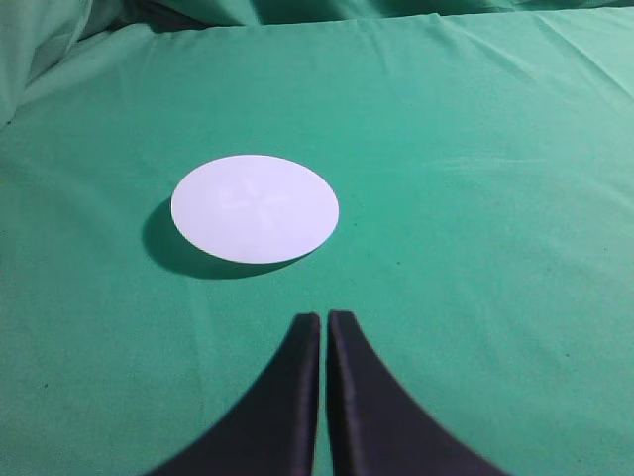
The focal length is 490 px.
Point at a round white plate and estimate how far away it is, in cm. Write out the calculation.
Pixel: (255, 208)
Edge pixels: (170, 209), (339, 209)
Size in the image = 339 − 170 = 169 px
Actual size ≈ 11.7 cm
Distance from the camera = focal length × actual size ÷ size in the image = 490 × 11.7 ÷ 169 = 33.9 cm
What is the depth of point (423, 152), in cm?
41.1
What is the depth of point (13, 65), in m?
0.465
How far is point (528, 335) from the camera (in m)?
0.266
